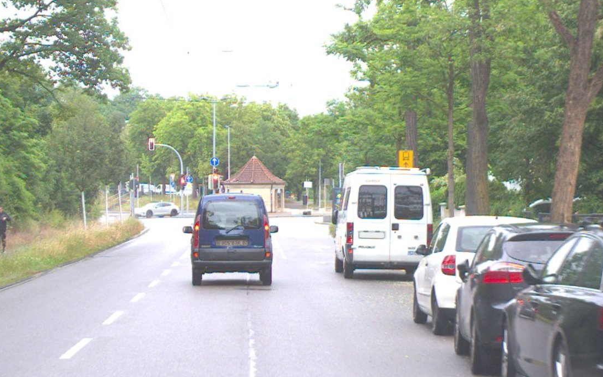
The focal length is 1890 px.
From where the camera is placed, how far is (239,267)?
37.4 m

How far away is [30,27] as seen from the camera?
7768 cm

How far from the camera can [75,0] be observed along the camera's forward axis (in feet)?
250

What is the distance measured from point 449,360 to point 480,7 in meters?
22.8

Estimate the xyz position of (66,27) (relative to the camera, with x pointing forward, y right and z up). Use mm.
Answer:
(77615, -9666, 6587)

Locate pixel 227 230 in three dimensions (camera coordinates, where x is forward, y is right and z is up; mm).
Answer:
(36726, -1448, -819)

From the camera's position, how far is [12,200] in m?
75.6

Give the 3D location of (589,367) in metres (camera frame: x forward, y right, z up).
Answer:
(12.18, 1.85, -1.15)

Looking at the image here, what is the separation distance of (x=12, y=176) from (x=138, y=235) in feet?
19.9

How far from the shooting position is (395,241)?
41988 mm

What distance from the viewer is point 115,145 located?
68.2 metres

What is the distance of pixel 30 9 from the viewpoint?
257ft

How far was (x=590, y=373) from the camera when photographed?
12124 millimetres

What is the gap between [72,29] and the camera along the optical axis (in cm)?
7754
